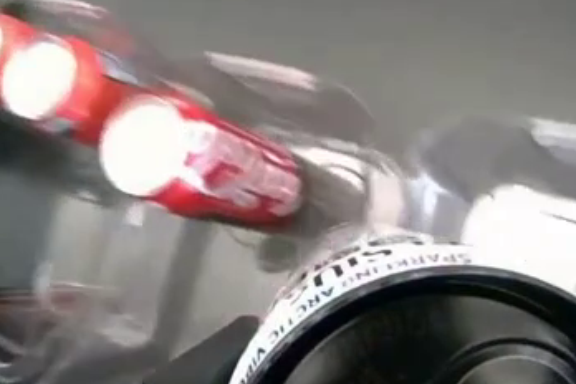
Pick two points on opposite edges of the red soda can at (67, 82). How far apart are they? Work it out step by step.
True size ≈ 5.9 cm
Edges: (45, 128), (87, 43)
Size in pixels = √((87 − 45)² + (128 − 43)²) = 95 px
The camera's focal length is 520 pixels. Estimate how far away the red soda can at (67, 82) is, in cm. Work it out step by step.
Depth = focal length × true size / size in pixels = 520 × 5.9 / 95 = 32.3 cm
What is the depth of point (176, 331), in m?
0.419
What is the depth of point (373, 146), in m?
0.367
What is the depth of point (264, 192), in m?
0.338
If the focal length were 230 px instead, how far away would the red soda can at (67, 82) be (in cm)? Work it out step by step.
Depth = focal length × true size / size in pixels = 230 × 5.9 / 95 = 14.3 cm
